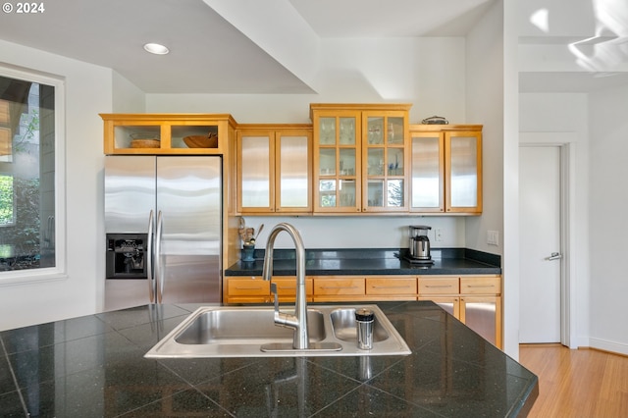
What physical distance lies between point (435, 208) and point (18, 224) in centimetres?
341

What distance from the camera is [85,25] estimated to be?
2070mm

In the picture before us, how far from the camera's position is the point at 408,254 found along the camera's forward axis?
10.2ft

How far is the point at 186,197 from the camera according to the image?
96.7 inches

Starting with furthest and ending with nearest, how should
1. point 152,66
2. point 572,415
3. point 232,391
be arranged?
point 152,66, point 572,415, point 232,391

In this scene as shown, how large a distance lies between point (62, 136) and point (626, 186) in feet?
17.1

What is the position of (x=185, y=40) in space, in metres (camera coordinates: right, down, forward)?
(-0.93, -1.22, 2.24)

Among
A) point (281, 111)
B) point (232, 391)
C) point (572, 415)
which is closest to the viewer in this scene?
point (232, 391)

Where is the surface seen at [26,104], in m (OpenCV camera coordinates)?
(-2.26, -0.82, 2.43)

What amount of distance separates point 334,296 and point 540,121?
2812mm

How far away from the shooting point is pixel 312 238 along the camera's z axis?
3.14 meters

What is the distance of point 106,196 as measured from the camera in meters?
2.44

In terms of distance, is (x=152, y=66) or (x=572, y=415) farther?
(x=152, y=66)

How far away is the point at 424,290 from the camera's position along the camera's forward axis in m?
2.53

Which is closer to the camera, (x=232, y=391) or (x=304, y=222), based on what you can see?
(x=232, y=391)

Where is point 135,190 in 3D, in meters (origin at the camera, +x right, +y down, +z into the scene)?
(-1.41, -0.14, 2.45)

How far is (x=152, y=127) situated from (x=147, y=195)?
2.13ft

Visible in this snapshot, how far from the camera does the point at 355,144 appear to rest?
110 inches

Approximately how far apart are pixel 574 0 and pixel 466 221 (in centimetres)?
200

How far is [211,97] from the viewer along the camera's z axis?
10.5 feet

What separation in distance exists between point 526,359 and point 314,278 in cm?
221

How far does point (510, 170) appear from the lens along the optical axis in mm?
2484

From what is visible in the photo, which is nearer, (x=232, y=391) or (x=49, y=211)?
(x=232, y=391)
